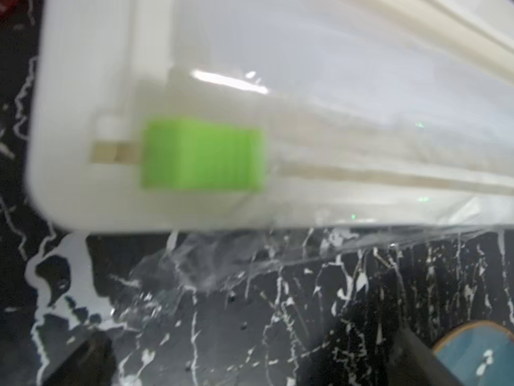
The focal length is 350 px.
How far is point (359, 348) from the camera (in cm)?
19.0
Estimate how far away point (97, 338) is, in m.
0.089
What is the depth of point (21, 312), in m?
0.110
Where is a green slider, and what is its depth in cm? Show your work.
Position in the image: (202, 156)
Endpoints: (142, 152), (264, 157)
Apparent size = √((264 − 142)² + (157 − 152)²) = 122 px
Real size ≈ 2.0 cm
Distance from the camera = focal length × real size ÷ apparent size = 350 × 2.0 ÷ 122 = 5.7 cm
